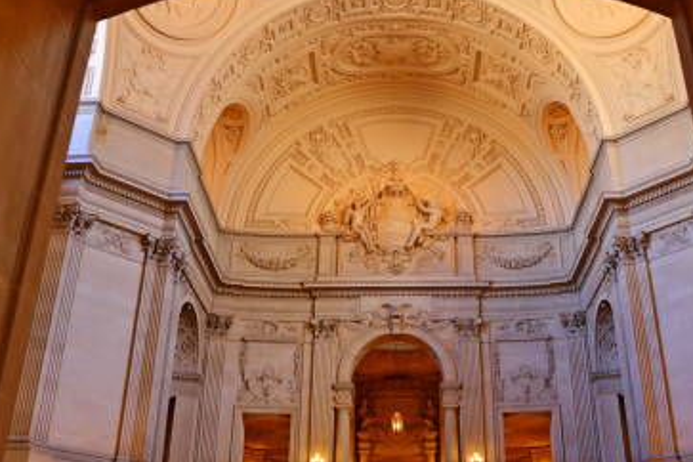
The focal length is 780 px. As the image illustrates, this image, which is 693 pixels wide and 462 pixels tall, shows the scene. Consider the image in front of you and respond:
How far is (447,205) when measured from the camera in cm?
2485

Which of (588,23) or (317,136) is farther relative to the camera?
(317,136)

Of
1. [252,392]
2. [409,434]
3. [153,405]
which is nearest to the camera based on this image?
[153,405]

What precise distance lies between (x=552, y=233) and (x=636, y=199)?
5542mm

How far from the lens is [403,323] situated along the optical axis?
2319cm

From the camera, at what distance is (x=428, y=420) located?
27159mm

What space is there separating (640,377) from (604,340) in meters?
4.04

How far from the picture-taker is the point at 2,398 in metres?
4.05

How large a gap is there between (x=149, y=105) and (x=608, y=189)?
37.8ft

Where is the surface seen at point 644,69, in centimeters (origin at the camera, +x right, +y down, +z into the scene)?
(737, -399, 1874)

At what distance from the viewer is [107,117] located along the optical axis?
61.3ft

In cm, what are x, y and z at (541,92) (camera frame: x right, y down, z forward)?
(562, -399, 2208)

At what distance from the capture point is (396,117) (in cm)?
2511

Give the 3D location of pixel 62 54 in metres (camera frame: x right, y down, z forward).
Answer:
(-1.73, -1.08, 4.87)

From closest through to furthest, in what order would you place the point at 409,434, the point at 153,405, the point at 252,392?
the point at 153,405, the point at 252,392, the point at 409,434

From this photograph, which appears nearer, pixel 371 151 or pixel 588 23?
pixel 588 23

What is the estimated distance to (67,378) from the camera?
16360mm

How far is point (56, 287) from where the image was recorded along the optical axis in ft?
55.0

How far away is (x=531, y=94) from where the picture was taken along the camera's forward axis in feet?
73.8

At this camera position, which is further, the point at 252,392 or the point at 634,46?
the point at 252,392

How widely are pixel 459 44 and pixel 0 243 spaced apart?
19.6 m

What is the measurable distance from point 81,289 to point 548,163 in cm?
1410

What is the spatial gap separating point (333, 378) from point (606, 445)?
772 centimetres
